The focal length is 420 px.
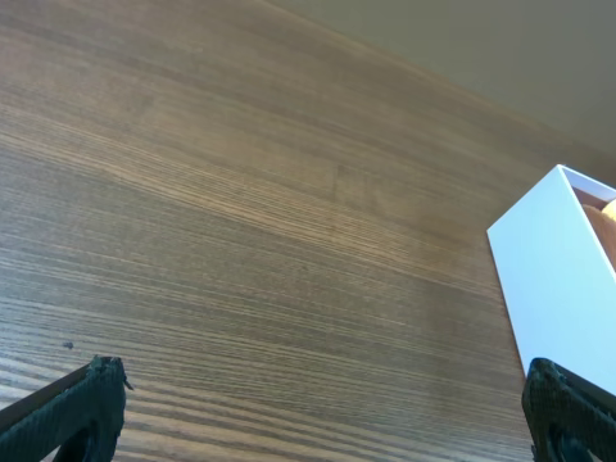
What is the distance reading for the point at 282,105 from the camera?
406 millimetres

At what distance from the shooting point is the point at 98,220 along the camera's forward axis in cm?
25.3

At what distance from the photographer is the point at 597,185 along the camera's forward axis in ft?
1.124

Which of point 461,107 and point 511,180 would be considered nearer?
point 511,180

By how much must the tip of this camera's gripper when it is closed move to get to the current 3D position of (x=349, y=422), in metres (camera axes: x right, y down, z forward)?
(0.020, 0.073, 0.134)

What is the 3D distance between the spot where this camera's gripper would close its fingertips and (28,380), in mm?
162

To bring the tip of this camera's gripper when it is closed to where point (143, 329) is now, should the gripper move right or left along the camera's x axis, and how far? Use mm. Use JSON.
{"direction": "left", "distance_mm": 90}

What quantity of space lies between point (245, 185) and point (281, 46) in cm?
24.3

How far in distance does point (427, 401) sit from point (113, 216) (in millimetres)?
225

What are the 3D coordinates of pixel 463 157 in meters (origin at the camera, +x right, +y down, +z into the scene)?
(0.184, -0.087, 0.481)

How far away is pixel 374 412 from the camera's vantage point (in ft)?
0.782

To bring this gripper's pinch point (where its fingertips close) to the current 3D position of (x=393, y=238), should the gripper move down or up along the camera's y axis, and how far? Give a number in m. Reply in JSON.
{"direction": "up", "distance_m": 0.028}

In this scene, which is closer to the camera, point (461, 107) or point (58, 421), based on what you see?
point (58, 421)

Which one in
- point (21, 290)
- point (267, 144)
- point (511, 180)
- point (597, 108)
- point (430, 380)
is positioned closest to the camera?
point (21, 290)

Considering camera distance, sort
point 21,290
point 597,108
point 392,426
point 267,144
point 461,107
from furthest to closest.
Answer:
point 597,108 → point 461,107 → point 267,144 → point 392,426 → point 21,290

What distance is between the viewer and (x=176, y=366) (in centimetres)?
21.6

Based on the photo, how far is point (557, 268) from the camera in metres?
0.299

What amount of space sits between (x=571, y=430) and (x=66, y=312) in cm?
21.9

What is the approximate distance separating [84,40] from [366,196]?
273 millimetres

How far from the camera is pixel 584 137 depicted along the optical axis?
66.1cm

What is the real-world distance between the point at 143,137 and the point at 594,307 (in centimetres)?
33.2

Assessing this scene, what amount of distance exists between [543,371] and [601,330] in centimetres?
21.3

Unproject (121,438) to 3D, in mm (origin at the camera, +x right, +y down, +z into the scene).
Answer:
(-83, 92, 188)

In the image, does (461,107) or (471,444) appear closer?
(471,444)

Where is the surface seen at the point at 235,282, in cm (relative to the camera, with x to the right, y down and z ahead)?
(-4.4, 3.2, 26.0)

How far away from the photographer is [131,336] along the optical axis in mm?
217

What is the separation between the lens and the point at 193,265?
0.843 feet
